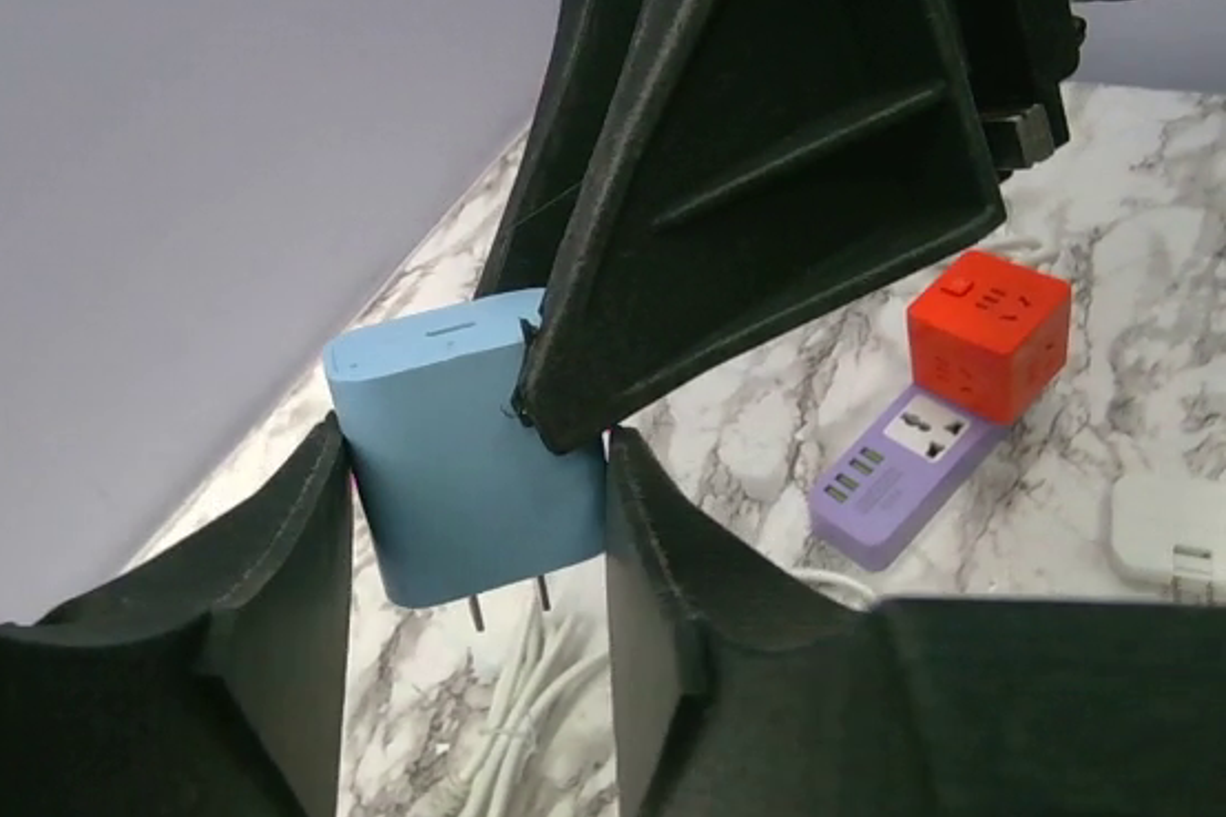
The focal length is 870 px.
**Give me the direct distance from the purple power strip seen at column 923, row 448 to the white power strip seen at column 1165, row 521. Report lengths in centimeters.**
11.4 cm

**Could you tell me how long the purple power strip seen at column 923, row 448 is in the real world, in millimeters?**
103 mm

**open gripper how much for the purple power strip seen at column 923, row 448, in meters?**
0.054 m

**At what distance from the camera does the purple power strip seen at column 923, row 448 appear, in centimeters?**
47.4 cm

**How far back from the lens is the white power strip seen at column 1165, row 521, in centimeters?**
42.4 cm

